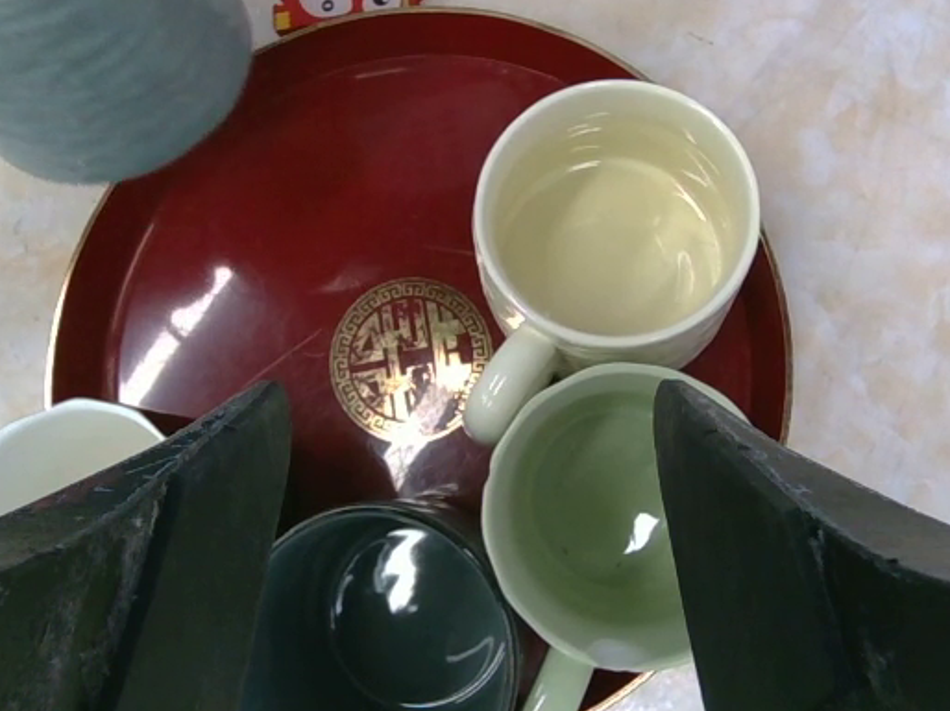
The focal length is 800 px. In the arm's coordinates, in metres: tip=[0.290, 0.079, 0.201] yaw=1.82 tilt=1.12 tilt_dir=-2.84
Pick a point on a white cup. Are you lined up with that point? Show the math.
White cup: pixel (80, 436)
Spot straight below the gripper: (508, 436)
Error right in the image ~ -0.124 m
Error up in the image ~ -0.001 m
Image right, in the arm's axes = (cos(yaw), sin(yaw)) = (cos(1.82), sin(1.82)) = (-0.247, 0.969)
Image up, in the arm's axes = (-sin(yaw), cos(yaw)) = (-0.969, -0.247)
Move = error right * image right + error up * image up = -0.124 * (-0.247, 0.969) + (-0.001) * (-0.969, -0.247) = (0.032, -0.120) m
Target = tip + move = (0.290, 0.079) + (0.032, -0.120) = (0.322, -0.041) m
Length of the move = sqrt(0.032**2 + (-0.120)**2) = 0.124 m
Lined up (within 0.02 m)? 0.124 >= 0.02, so no
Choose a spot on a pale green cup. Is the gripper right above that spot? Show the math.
Pale green cup: pixel (570, 510)
Spot straight below the gripper: (508, 436)
Error right in the image ~ 0.018 m
Error up in the image ~ -0.022 m
Image right, in the arm's axes = (cos(yaw), sin(yaw)) = (cos(1.82), sin(1.82)) = (-0.247, 0.969)
Image up, in the arm's axes = (-sin(yaw), cos(yaw)) = (-0.969, -0.247)
Move = error right * image right + error up * image up = 0.018 * (-0.247, 0.969) + (-0.022) * (-0.969, -0.247) = (0.017, 0.023) m
Target = tip + move = (0.290, 0.079) + (0.017, 0.023) = (0.307, 0.102) m
Length of the move = sqrt(0.017**2 + 0.023**2) = 0.029 m
Lined up (within 0.02 m)? 0.029 >= 0.02, so no
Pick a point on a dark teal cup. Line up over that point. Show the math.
Dark teal cup: pixel (385, 645)
Spot straight below the gripper: (508, 436)
Error right in the image ~ -0.054 m
Error up in the image ~ -0.074 m
Image right, in the arm's axes = (cos(yaw), sin(yaw)) = (cos(1.82), sin(1.82)) = (-0.247, 0.969)
Image up, in the arm's axes = (-sin(yaw), cos(yaw)) = (-0.969, -0.247)
Move = error right * image right + error up * image up = -0.054 * (-0.247, 0.969) + (-0.074) * (-0.969, -0.247) = (0.085, -0.034) m
Target = tip + move = (0.290, 0.079) + (0.085, -0.034) = (0.375, 0.045) m
Length of the move = sqrt(0.085**2 + (-0.034)**2) = 0.092 m
Lined up before the move (within 0.02 m)? 0.092 >= 0.02, so no
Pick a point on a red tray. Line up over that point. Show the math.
Red tray: pixel (276, 261)
Spot straight below the gripper: (508, 436)
Error right in the image ~ -0.111 m
Error up in the image ~ 0.084 m
Image right, in the arm's axes = (cos(yaw), sin(yaw)) = (cos(1.82), sin(1.82)) = (-0.247, 0.969)
Image up, in the arm's axes = (-sin(yaw), cos(yaw)) = (-0.969, -0.247)
Move = error right * image right + error up * image up = -0.111 * (-0.247, 0.969) + 0.084 * (-0.969, -0.247) = (-0.054, -0.128) m
Target = tip + move = (0.290, 0.079) + (-0.054, -0.128) = (0.236, -0.049) m
Length of the move = sqrt((-0.054)**2 + (-0.128)**2) = 0.139 m
Lined up before the move (within 0.02 m)? 0.139 >= 0.02, so no
